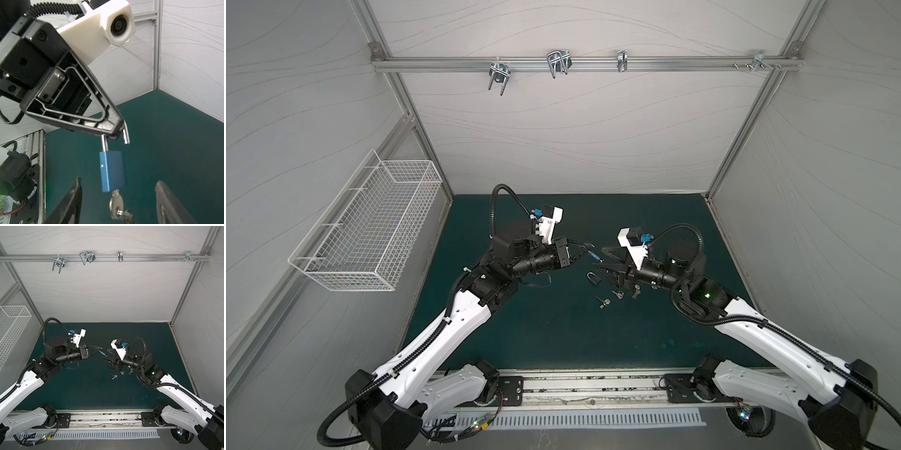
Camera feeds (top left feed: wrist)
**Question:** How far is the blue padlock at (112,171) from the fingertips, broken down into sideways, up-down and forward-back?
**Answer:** 0.1in left / 0.6in up / 0.1in forward

